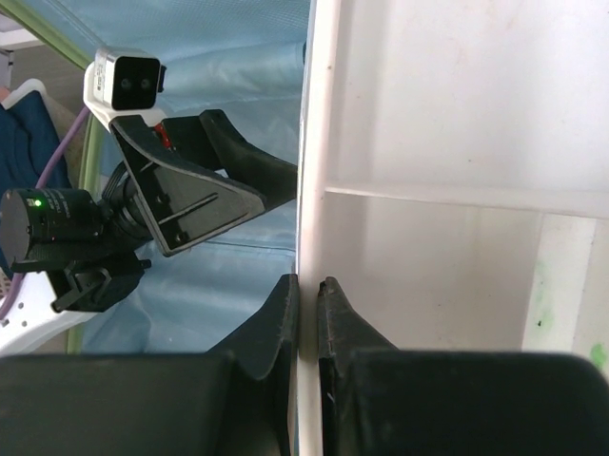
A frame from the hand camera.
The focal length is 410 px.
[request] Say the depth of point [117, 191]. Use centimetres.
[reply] 34.9 centimetres.
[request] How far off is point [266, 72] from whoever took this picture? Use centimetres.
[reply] 45.4 centimetres.
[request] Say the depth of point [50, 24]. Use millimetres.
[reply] 525 millimetres.
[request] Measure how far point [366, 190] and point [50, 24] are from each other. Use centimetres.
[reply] 54.7 centimetres.
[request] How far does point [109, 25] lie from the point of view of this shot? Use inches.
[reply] 20.0 inches.
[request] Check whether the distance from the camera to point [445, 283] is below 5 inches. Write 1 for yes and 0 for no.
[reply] 0
